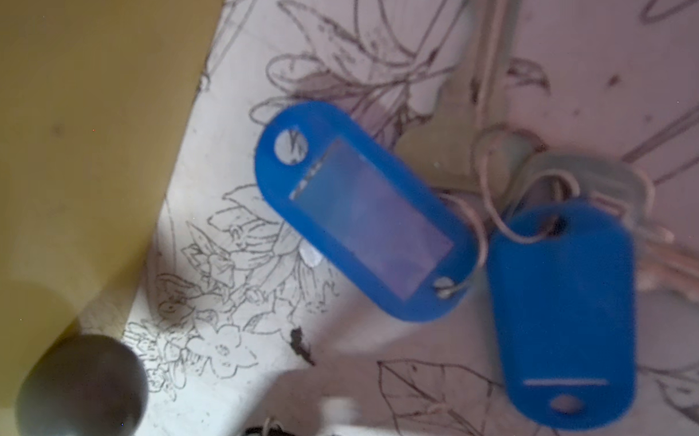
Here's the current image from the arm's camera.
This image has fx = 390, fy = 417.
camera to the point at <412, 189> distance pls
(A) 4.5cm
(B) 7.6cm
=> B
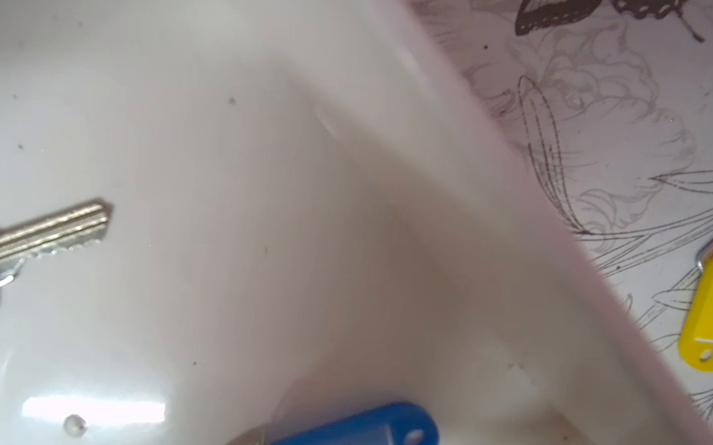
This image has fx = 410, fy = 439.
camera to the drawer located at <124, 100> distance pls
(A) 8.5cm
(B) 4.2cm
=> A
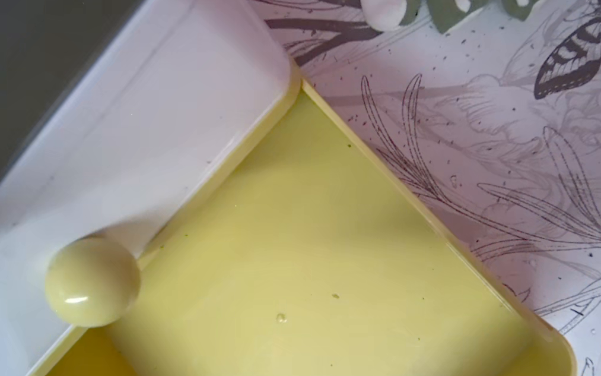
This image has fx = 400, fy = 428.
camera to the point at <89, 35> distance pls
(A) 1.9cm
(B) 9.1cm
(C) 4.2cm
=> B
